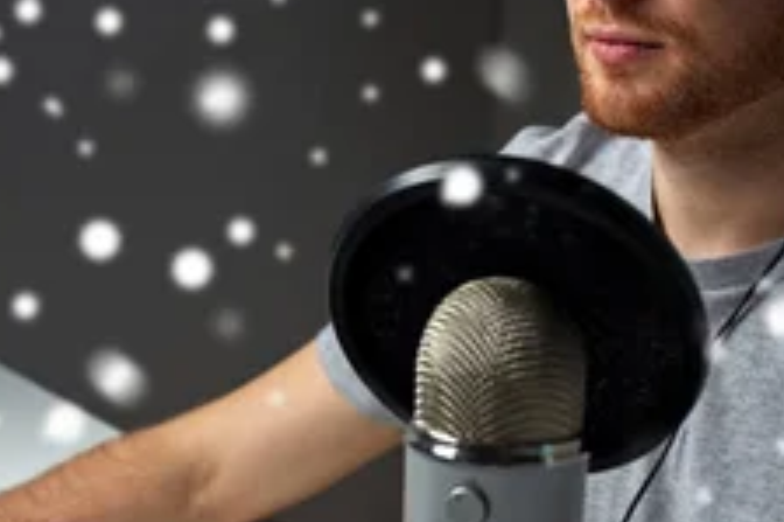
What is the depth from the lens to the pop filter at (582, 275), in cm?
73.3
